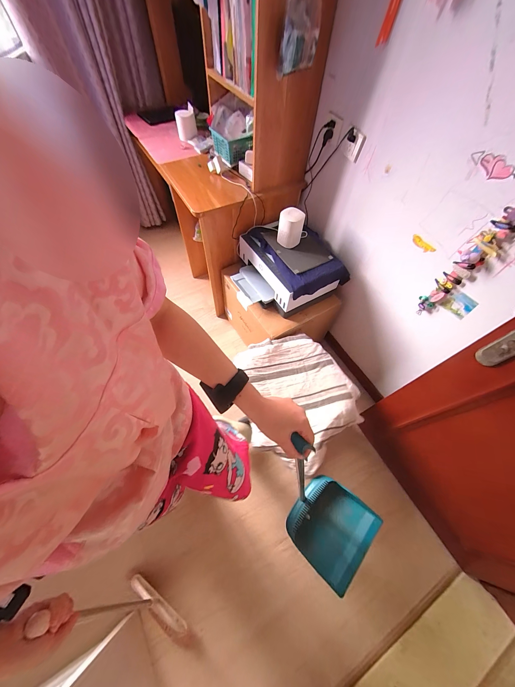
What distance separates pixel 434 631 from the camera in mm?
997

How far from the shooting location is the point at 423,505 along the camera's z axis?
1.110 metres

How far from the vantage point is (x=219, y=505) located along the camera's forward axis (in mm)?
1148

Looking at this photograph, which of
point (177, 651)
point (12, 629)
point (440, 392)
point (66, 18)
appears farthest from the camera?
point (66, 18)

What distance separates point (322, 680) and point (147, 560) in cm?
76.1

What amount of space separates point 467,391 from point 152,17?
7.062 ft

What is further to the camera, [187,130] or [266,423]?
[187,130]

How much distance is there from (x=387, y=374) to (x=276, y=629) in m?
1.194

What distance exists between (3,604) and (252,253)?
3.820 ft

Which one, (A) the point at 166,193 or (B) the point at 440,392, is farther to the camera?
(A) the point at 166,193

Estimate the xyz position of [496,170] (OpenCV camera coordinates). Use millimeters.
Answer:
(601, -435, 619)

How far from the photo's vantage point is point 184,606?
956 millimetres

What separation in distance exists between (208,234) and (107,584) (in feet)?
4.881

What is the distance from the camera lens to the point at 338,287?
3.872 feet

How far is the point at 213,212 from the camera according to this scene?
1.062 metres

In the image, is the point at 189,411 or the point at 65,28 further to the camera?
the point at 65,28

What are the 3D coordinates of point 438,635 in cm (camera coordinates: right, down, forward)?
(72.8, 117.2, 98.6)

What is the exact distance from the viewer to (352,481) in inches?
48.18

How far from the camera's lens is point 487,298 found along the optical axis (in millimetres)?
756

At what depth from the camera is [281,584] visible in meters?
1.005

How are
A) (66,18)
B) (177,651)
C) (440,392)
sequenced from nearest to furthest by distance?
(440,392), (177,651), (66,18)

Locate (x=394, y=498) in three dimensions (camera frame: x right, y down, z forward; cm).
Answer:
(64.8, 73.6, 116.3)

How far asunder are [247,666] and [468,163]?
70.48 inches
